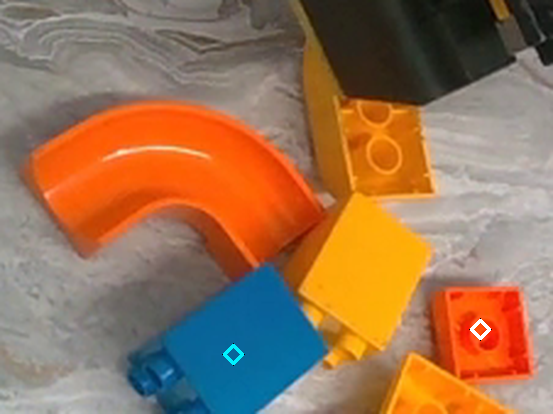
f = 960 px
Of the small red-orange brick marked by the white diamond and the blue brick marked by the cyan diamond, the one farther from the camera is the small red-orange brick.
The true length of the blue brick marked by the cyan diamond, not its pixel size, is 5 centimeters.
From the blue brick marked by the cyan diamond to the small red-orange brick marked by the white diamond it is 10 centimeters.
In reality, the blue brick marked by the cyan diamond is 3 centimeters wide.
